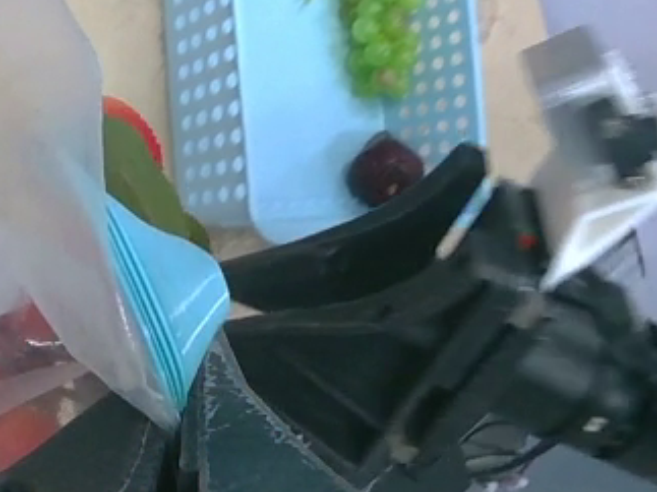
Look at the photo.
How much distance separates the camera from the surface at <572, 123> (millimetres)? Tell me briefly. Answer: 245 mm.
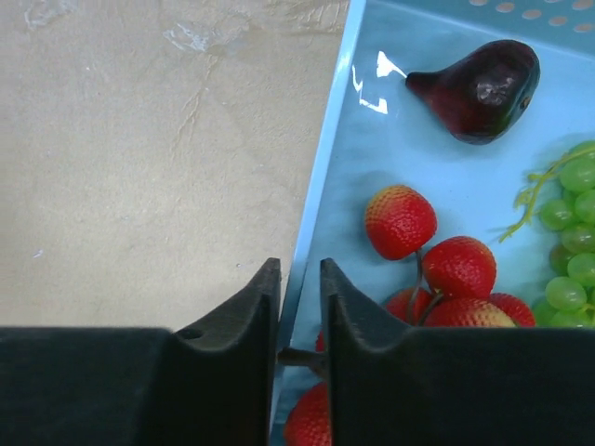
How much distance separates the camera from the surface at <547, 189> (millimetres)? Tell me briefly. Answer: 220 mm.
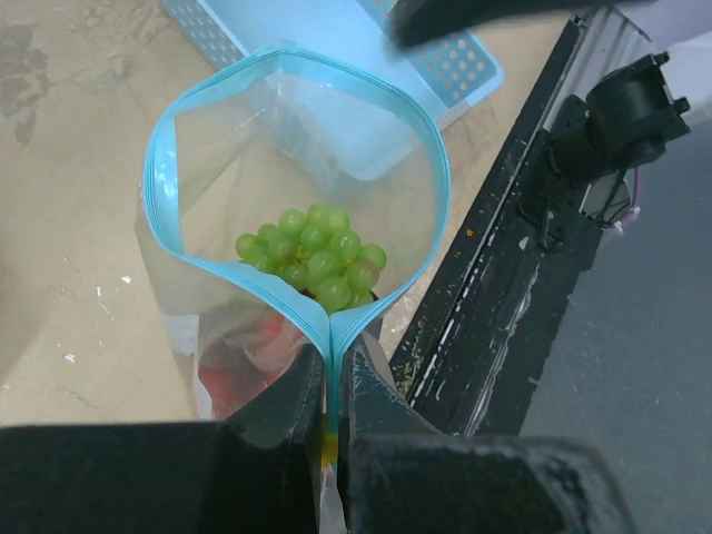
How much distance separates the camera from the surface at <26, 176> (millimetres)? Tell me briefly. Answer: 350 mm.
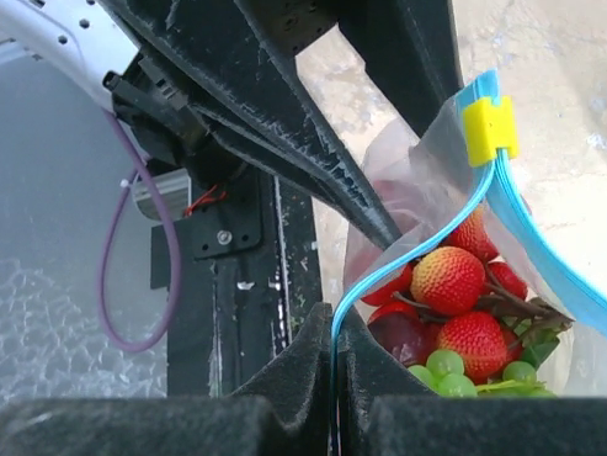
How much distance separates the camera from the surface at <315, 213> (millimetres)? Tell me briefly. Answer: 444 mm.
